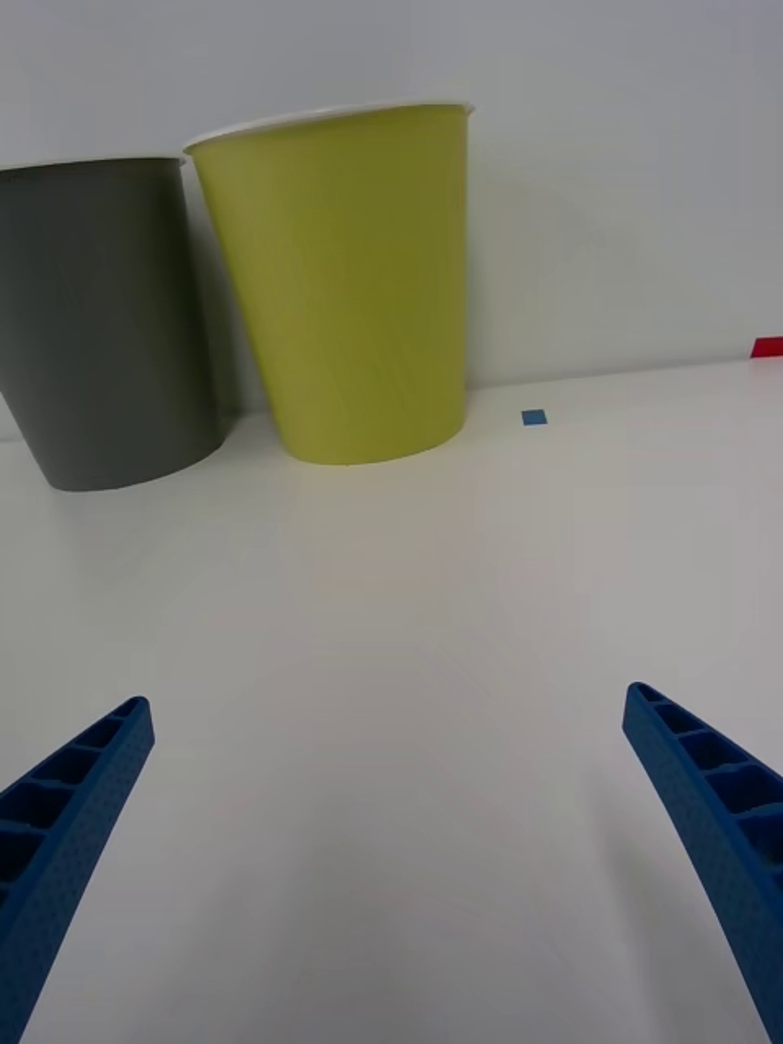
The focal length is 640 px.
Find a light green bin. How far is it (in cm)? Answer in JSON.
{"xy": [349, 279], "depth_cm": 42.1}
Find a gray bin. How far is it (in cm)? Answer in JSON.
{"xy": [106, 345], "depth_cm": 46.3}
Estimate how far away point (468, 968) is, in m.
0.165
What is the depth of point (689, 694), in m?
0.239
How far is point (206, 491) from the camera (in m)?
0.482
